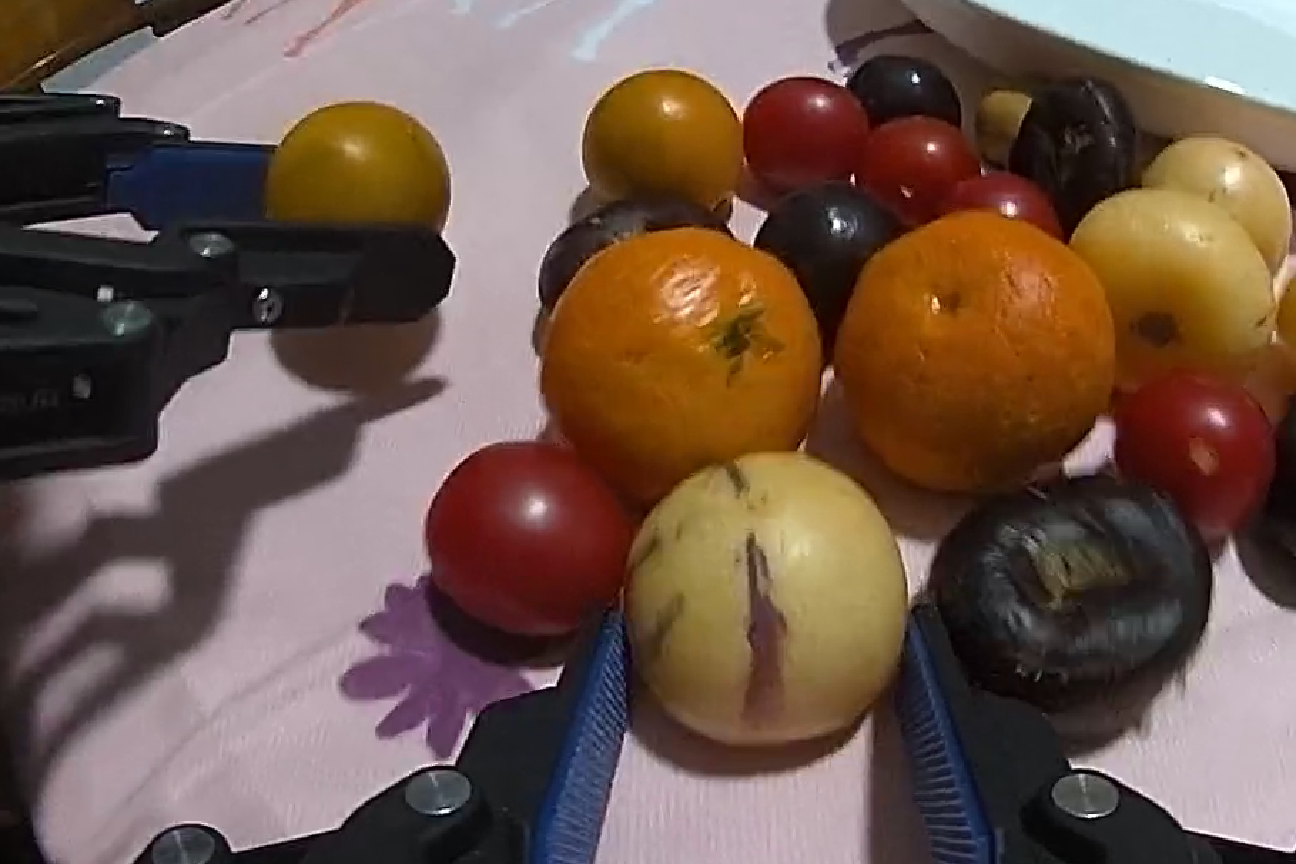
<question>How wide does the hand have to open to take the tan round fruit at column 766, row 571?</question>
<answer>3.7 centimetres</answer>
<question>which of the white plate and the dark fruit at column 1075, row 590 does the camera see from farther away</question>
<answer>the white plate</answer>
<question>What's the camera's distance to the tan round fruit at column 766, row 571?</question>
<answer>10.5 centimetres</answer>
